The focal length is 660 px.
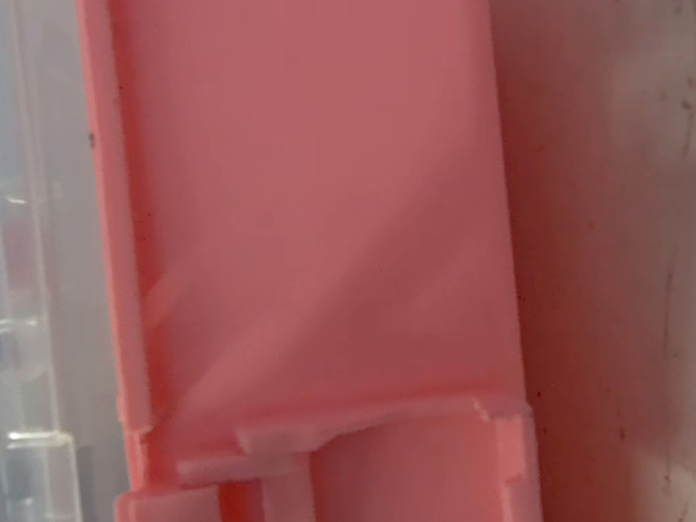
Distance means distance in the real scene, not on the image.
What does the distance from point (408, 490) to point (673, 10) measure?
0.093 metres

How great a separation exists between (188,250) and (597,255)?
0.092 metres

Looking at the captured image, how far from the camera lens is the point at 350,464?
0.112 meters

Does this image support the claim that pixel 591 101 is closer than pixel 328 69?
No

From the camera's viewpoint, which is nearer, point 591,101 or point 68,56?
point 68,56

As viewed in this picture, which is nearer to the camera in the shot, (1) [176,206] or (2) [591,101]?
(1) [176,206]

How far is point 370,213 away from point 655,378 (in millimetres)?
70

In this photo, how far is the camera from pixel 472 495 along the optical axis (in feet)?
0.368

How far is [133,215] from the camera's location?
0.358 ft

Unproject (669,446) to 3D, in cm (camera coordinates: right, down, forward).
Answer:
(6.6, 3.5, 13.1)

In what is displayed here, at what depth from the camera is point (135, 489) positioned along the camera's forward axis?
0.354 ft

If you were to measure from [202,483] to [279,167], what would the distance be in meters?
0.049

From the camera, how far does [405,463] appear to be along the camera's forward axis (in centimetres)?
11.2

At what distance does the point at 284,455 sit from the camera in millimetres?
108

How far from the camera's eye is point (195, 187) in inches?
4.36

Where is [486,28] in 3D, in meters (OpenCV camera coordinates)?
(0.025, -0.039, 0.117)

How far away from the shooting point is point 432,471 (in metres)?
0.112

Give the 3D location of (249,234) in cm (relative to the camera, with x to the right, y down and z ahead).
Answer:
(-1.6, -0.4, 11.1)

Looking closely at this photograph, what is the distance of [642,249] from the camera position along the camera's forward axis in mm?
133

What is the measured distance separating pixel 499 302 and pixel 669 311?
0.040 m

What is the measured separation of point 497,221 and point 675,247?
3.8cm
